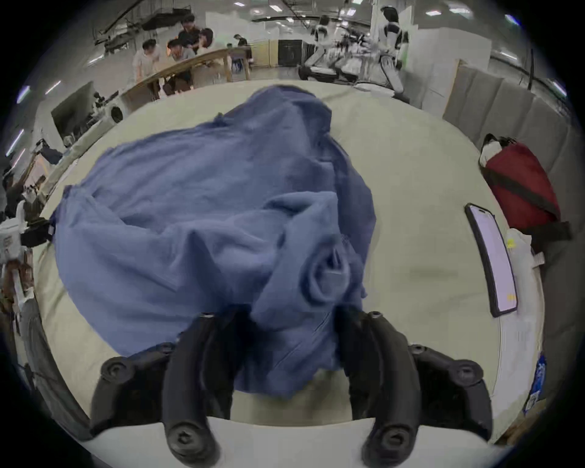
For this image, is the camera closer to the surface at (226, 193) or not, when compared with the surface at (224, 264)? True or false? false
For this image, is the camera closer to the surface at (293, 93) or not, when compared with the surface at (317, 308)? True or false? false
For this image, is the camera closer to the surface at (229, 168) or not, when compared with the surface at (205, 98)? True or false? true
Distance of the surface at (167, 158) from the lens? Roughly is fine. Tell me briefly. Estimated at 20 cm.
